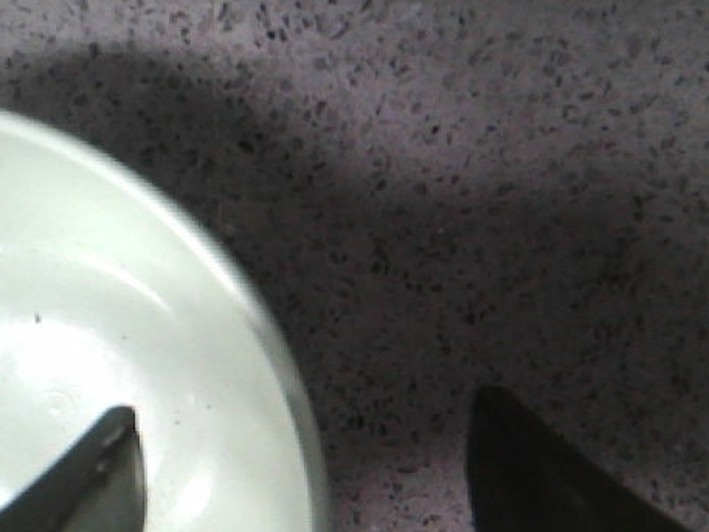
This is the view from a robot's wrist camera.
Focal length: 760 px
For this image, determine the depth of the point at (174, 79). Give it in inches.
The camera sees the point at (174, 79) at a depth of 6.3 inches.
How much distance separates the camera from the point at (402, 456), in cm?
From the lens, the point at (402, 456) is about 17.1 centimetres away.
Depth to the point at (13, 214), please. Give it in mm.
Relative to the camera, the point at (13, 214) sits at a depth of 148 millimetres.
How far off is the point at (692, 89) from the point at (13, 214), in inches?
The estimated distance from the point at (692, 89) to the point at (13, 214) is 5.4 inches.
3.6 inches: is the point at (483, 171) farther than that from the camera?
yes
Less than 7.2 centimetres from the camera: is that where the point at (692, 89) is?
no
